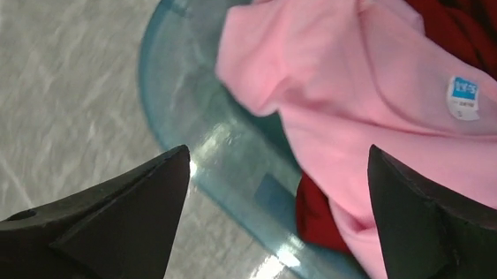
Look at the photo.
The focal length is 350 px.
[request] if the gripper shifts left, is it moving away from the blue label?
a) No
b) Yes
[reply] b
[request] How far should the blue label at pixel (465, 89) move left/right, up/down and forward/back, in the camera's frame, to reach where the pink cloth at pixel (328, 51) is?
a) left by 8.9 cm, down by 2.4 cm, forward by 0.0 cm
b) right by 8.9 cm, up by 2.4 cm, forward by 0.0 cm
c) right by 8.9 cm, down by 2.4 cm, forward by 0.0 cm
d) left by 8.9 cm, up by 2.4 cm, forward by 0.0 cm
[reply] d
